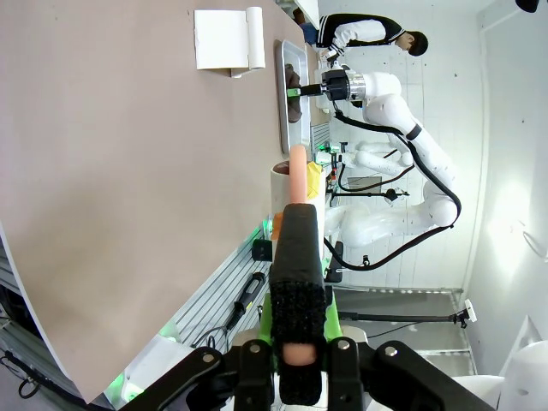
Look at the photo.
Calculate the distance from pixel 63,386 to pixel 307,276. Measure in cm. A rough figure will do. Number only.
34

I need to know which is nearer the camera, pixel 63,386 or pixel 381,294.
pixel 63,386

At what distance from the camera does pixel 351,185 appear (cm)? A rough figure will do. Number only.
295

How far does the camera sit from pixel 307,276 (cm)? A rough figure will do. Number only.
10

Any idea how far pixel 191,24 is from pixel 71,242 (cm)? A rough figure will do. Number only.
36

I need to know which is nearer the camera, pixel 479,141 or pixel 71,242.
pixel 71,242

